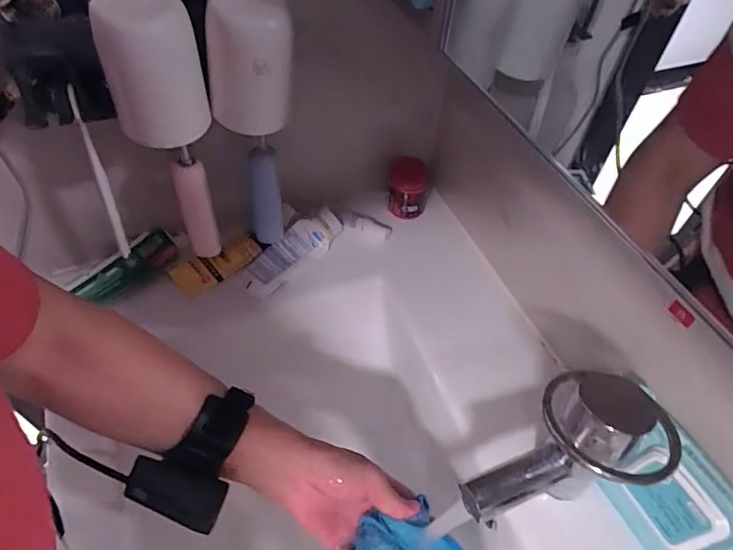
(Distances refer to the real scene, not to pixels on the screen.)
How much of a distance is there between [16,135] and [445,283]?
1.502ft

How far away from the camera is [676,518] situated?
0.386 m

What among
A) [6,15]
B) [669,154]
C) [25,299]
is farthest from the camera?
[669,154]

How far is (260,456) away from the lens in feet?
1.263

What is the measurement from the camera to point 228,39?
35.4 cm

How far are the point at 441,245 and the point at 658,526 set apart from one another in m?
0.365

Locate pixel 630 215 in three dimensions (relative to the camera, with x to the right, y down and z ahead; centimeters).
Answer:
(29.3, -6.7, 55.0)

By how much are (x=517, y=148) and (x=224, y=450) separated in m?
0.470

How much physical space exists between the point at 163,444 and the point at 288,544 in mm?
265

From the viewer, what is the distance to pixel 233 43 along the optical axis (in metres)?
0.355

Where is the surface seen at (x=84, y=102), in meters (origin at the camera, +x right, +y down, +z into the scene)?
(-0.217, -0.133, 0.383)

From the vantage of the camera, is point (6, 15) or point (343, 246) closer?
point (6, 15)

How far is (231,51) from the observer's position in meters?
0.362

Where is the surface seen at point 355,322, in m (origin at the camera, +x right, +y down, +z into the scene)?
(-0.012, 0.055, 0.575)

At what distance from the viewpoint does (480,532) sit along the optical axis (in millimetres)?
501

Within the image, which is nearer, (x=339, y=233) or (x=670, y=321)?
(x=670, y=321)

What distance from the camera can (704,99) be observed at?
1.486 ft

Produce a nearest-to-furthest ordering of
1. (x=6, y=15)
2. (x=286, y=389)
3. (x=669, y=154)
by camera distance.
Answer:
1. (x=6, y=15)
2. (x=669, y=154)
3. (x=286, y=389)

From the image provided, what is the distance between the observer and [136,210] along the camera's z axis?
1.981 feet

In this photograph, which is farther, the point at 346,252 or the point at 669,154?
the point at 346,252

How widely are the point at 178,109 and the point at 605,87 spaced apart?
1.971 feet

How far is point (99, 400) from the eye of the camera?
1.140ft

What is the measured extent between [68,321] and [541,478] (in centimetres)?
35.1
